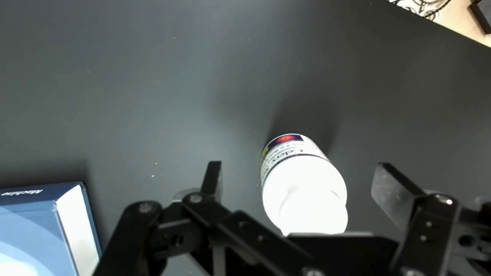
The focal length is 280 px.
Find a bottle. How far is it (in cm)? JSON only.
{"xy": [302, 181], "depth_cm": 17.0}
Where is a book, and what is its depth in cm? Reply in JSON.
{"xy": [50, 246], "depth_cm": 23.3}
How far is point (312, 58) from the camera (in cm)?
23.4
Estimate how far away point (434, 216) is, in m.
0.097
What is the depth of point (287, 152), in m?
0.201
